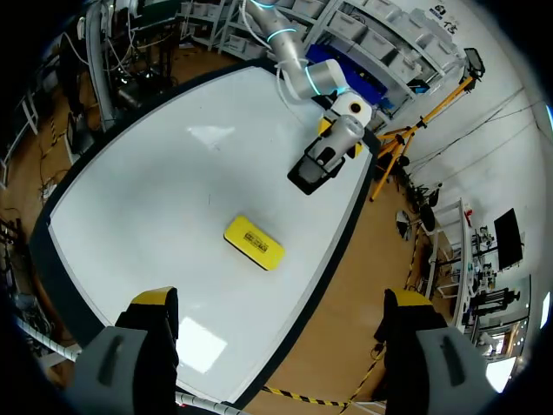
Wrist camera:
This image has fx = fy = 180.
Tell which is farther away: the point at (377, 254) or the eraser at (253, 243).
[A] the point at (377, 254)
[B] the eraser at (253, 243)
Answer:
[A] the point at (377, 254)
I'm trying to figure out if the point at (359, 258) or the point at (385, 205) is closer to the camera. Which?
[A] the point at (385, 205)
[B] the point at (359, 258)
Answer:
[B] the point at (359, 258)
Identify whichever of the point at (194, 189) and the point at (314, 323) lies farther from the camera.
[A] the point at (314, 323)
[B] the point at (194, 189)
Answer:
[A] the point at (314, 323)
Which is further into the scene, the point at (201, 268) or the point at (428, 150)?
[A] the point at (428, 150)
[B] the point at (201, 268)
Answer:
[A] the point at (428, 150)
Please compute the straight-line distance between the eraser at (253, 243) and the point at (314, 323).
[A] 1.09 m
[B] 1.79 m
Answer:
[A] 1.09 m
